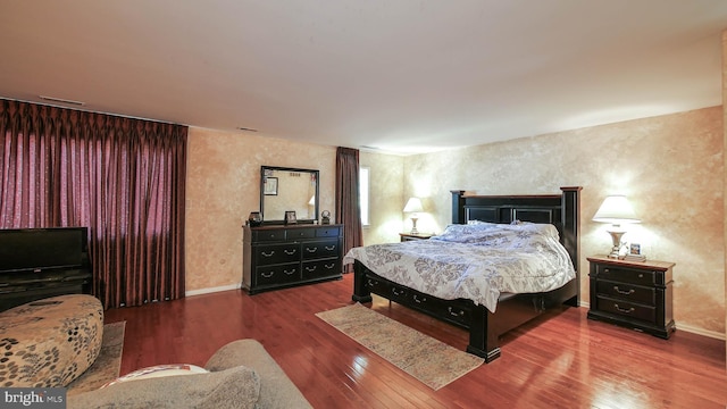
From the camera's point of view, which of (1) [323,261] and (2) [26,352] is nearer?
(2) [26,352]

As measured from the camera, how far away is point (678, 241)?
350cm

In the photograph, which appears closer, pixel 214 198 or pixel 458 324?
pixel 458 324

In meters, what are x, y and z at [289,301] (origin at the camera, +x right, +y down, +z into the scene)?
(-1.01, 1.32, 4.29)

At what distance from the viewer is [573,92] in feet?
9.62

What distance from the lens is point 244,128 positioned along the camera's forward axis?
454 centimetres

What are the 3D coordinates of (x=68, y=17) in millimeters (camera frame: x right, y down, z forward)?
(-1694, -1074, 1812)

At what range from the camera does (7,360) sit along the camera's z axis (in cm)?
200

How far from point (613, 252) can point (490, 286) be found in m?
2.11

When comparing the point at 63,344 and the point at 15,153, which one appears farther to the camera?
the point at 15,153

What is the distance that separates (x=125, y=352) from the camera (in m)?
2.83

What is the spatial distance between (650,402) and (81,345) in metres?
4.15

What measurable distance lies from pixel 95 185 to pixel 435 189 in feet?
17.2

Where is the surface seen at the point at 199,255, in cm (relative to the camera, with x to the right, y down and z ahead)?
(-240, 74, 461)

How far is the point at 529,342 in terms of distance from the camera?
3115 millimetres

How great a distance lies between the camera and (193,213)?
455 cm

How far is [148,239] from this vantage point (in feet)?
13.6

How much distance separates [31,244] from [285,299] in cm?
279

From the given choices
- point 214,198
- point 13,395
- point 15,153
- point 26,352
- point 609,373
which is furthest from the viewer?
point 214,198

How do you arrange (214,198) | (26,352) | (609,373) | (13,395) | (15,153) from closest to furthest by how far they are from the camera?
(13,395)
(26,352)
(609,373)
(15,153)
(214,198)

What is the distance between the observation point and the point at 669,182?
3.55m

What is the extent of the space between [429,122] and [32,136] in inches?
178

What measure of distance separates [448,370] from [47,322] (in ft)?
10.2
